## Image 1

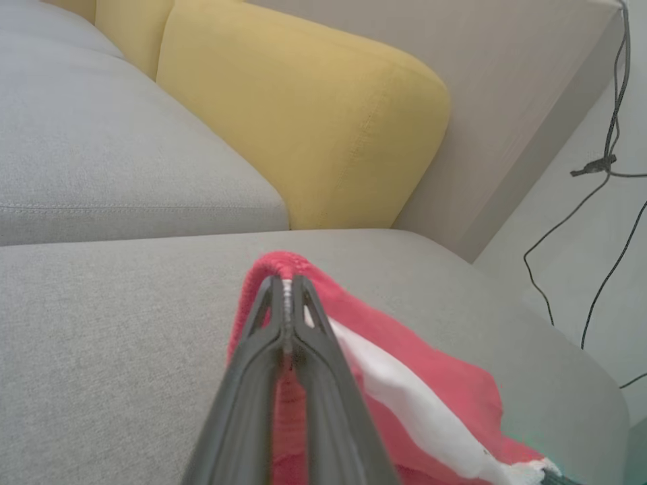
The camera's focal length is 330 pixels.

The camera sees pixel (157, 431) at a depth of 7.2 inches.
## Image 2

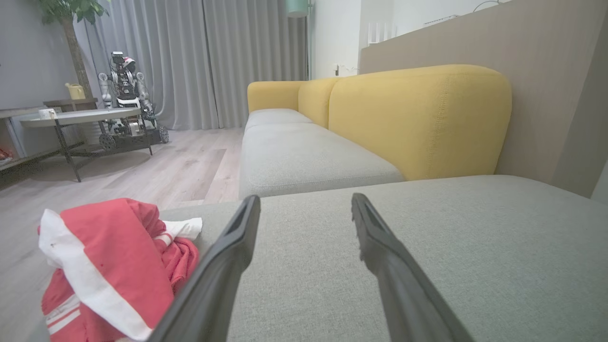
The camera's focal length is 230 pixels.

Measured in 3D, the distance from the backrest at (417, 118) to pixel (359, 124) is 18.6 inches.
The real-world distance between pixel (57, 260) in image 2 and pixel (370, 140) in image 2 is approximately 43.2 inches.
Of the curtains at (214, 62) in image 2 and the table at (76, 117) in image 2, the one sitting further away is the curtains.
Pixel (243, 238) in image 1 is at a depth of 16.9 inches.
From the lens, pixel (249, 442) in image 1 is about 2.1 inches away.
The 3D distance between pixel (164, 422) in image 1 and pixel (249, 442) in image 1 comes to 7.0 inches.
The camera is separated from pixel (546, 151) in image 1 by 33.2 inches.
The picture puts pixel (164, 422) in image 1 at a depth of 7.4 inches.
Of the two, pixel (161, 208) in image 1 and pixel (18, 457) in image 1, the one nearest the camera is pixel (18, 457) in image 1.
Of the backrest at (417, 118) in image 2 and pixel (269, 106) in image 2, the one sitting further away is pixel (269, 106) in image 2.
